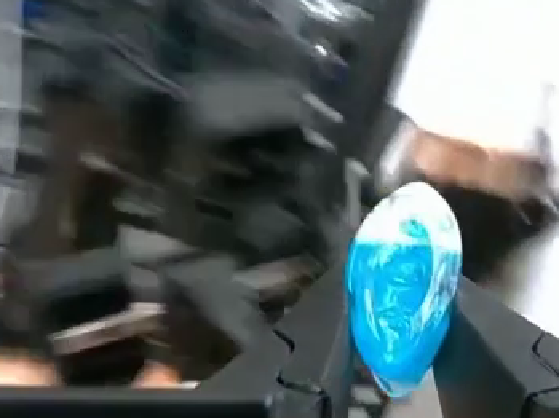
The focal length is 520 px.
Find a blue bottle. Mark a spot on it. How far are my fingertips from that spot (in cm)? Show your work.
Where the fingertips would meet: at (388, 288), depth ≈ 11.0 cm
Blue bottle: at (404, 262), depth ≈ 8.7 cm
Forward = object depth - fingertip depth = 8.7 - 11.0 = -2.3 cm
Right of the fingertips ≈ 0.1 cm
Down from the fingertips ≈ -0.8 cm
Distance = √(forward² + right² + down²) = √((-2.3)² + 0.1² + (-0.8)²) = 2.4 cm
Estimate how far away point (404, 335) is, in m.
0.088
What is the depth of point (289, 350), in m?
0.068
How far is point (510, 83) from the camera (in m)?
3.270
